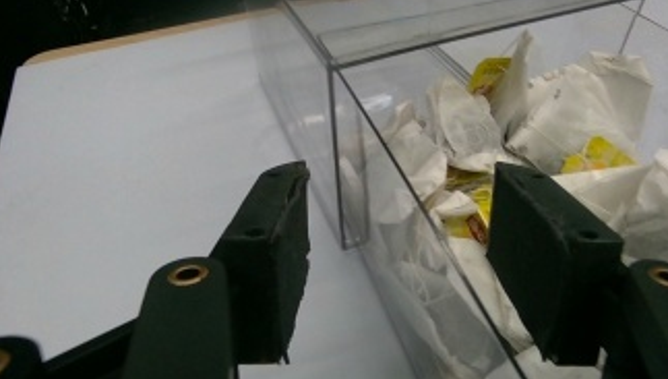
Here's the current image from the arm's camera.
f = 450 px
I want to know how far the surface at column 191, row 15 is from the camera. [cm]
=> 166.6 cm.
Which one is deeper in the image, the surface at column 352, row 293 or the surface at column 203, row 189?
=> The surface at column 203, row 189 is deeper.
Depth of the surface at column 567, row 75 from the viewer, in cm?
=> Approximately 19.8 cm.
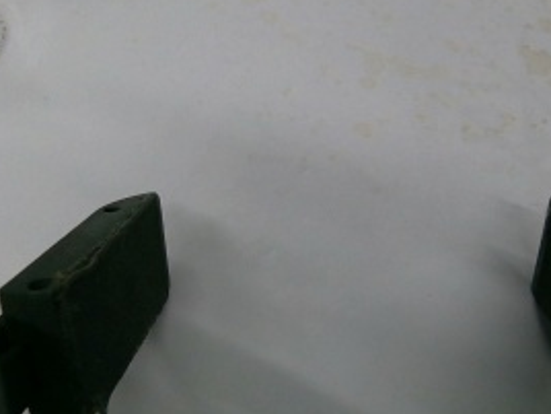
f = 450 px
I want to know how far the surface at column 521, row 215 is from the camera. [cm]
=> 10.5 cm.
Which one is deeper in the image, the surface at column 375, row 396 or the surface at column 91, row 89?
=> The surface at column 91, row 89 is deeper.
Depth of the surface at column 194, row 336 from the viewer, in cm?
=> Approximately 9.8 cm.
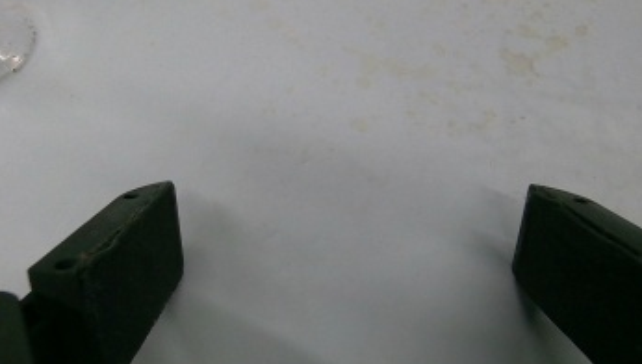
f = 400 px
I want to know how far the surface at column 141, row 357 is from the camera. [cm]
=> 8.9 cm.
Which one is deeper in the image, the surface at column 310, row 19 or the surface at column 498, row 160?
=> The surface at column 310, row 19 is deeper.
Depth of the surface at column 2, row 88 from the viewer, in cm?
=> Approximately 12.3 cm.
